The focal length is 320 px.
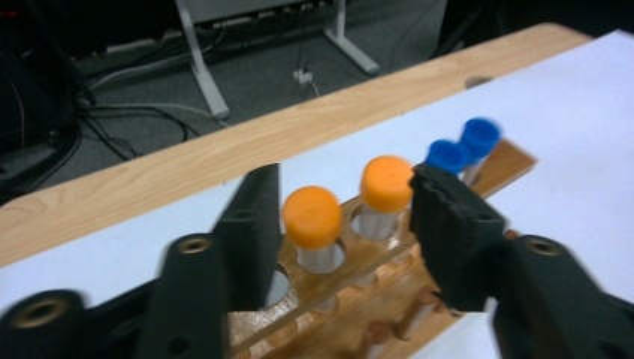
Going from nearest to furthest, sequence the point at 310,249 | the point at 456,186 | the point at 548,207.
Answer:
1. the point at 456,186
2. the point at 310,249
3. the point at 548,207

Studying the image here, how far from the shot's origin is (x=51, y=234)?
27.6 cm

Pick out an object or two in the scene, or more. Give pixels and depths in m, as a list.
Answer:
- light oak-coloured tabletop (226, 150): 0.345 m

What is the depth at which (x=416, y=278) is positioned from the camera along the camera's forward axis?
0.210 meters

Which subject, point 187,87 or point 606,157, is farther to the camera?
point 187,87

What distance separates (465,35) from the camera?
4.577ft

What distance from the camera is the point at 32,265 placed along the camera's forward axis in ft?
0.816

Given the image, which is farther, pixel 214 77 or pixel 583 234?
pixel 214 77

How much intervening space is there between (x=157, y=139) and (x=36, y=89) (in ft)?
1.280

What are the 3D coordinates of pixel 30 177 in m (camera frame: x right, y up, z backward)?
(-1.002, 0.007, -1.129)

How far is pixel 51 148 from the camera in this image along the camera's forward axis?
1.217m

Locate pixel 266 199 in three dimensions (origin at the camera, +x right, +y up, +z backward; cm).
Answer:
(-1.3, -0.5, -8.6)

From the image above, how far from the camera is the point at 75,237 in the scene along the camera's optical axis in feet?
0.898

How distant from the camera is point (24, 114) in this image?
1039 millimetres

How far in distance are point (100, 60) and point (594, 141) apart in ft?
6.674

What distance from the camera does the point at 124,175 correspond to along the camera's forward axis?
1.057ft

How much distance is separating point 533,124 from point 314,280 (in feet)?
1.053

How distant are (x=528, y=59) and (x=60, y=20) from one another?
6.438ft
